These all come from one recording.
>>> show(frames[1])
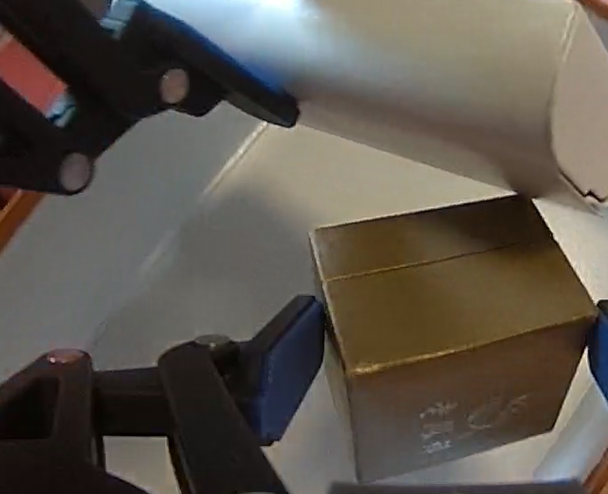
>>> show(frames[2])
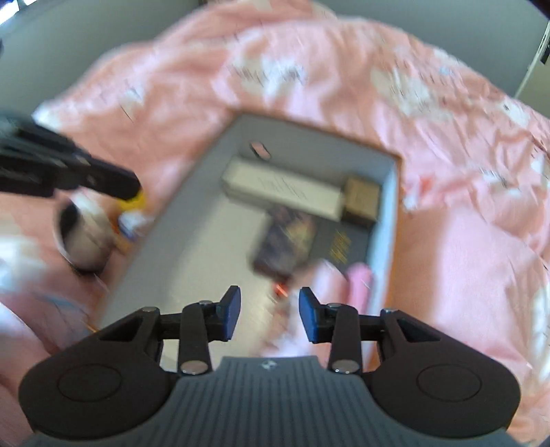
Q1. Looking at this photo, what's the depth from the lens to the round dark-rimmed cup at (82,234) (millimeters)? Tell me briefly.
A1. 254 mm, roughly.

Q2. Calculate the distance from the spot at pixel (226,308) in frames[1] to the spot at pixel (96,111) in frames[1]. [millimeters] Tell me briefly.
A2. Close to 224 mm.

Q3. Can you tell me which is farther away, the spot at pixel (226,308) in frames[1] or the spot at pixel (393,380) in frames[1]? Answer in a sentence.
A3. The spot at pixel (226,308) in frames[1], it's more distant.

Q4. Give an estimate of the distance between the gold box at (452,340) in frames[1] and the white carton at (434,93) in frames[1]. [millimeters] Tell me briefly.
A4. Close to 47 mm.

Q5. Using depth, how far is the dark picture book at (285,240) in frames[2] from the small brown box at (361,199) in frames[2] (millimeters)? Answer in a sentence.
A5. It comes to 106 mm.

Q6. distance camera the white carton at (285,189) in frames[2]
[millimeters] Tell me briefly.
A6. Looks like 341 mm.

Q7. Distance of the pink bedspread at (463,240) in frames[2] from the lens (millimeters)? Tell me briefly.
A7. Depth: 225 mm.

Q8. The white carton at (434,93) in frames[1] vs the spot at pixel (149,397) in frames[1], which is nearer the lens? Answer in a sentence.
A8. The closer one is the spot at pixel (149,397) in frames[1].

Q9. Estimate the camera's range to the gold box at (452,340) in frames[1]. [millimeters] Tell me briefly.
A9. 127 mm from the camera.

